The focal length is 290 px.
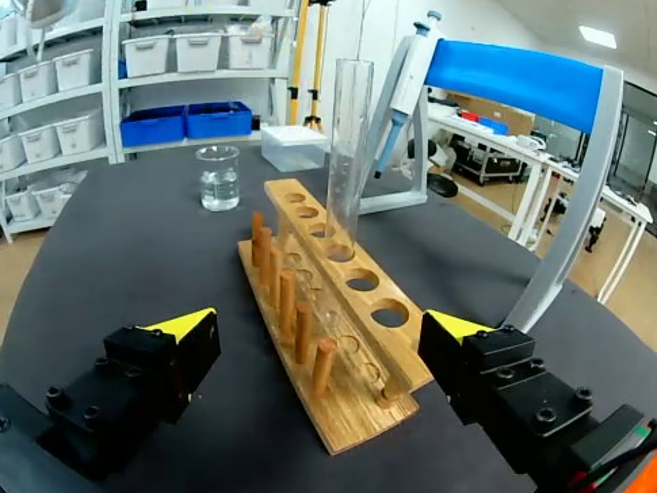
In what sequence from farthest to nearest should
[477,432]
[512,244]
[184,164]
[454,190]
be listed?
[454,190] → [184,164] → [512,244] → [477,432]

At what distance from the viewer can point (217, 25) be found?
4.758ft

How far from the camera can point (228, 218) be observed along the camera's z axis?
384mm

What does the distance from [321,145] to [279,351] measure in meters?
0.452

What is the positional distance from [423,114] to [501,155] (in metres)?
3.225

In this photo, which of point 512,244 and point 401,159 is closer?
point 512,244

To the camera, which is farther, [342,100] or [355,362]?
[355,362]

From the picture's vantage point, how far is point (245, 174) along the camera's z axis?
1.726 ft

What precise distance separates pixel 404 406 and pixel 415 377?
0.245 ft

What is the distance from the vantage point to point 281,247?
0.316 metres

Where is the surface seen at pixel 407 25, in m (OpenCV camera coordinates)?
(0.841, -2.246, 2.211)

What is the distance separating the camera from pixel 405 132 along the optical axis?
2.732 metres

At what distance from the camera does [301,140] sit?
524mm

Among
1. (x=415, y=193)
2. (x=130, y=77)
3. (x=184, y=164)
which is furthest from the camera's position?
(x=130, y=77)

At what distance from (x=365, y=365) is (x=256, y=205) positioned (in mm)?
301

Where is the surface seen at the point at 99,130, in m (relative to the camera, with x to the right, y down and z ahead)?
(-1.524, -0.715, 1.324)

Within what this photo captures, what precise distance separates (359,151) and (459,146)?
3.363 m

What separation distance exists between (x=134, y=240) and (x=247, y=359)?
23.5 centimetres

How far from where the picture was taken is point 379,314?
0.266 meters

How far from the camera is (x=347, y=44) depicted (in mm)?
2099

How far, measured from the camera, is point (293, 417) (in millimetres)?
174

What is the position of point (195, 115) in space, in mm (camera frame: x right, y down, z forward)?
(-782, -749, 1419)

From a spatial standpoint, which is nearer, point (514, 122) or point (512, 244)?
point (512, 244)
